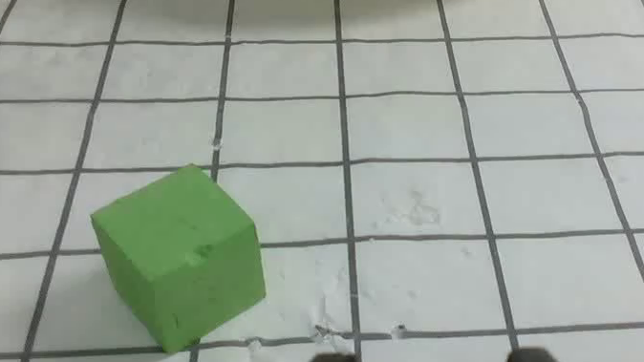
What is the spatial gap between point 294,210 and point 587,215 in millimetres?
102

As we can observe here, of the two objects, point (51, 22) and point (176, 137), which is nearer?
point (176, 137)

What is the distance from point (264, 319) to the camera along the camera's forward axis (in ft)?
0.880

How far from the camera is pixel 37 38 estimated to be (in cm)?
38.4

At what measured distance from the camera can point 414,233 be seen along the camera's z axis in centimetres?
29.2

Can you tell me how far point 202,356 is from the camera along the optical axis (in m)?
0.260

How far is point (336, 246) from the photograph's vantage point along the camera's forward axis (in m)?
0.290

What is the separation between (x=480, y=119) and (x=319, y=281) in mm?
100

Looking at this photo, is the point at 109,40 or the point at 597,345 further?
the point at 109,40

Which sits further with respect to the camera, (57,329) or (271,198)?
(271,198)

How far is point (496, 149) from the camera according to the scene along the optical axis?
1.052ft

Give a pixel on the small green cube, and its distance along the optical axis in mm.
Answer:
(181, 266), 240 mm

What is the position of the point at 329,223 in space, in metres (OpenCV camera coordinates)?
(0.002, 0.015, 0.297)

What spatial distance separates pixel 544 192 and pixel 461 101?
58 mm

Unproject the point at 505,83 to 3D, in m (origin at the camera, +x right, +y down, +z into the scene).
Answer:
(0.075, -0.040, 0.350)

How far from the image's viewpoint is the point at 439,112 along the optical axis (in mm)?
338

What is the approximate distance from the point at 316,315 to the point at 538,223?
0.084 meters

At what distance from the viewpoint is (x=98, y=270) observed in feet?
0.939
